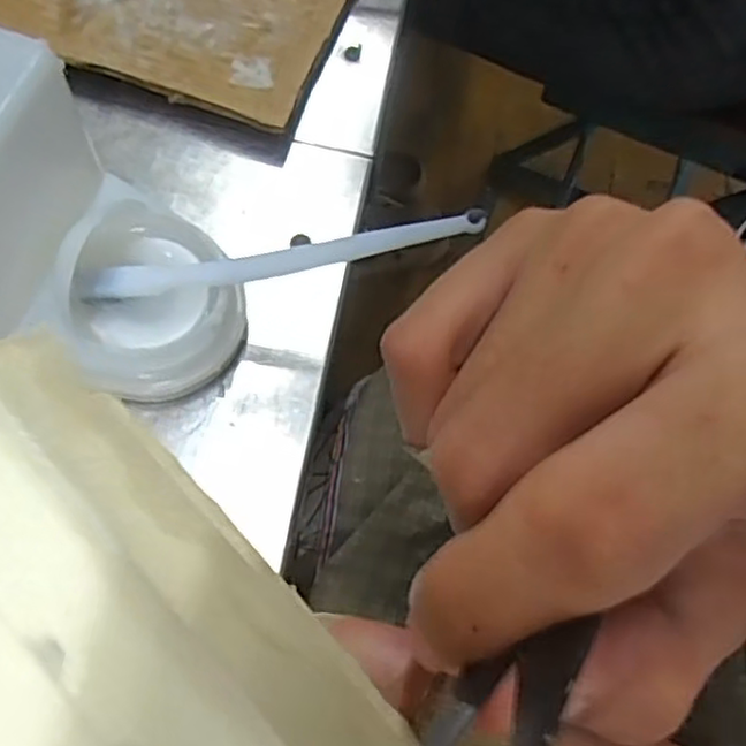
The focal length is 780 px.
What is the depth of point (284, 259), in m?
0.306
